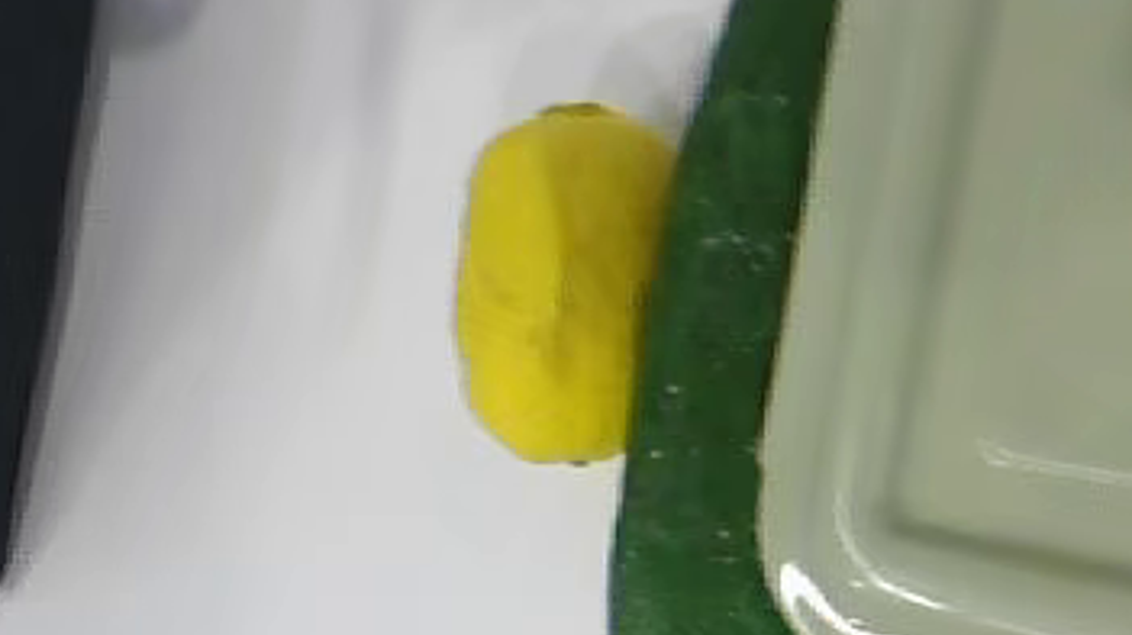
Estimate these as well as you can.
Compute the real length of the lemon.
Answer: 6.8 cm
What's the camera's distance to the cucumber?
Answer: 27.0 cm
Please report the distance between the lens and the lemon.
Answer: 28.5 cm
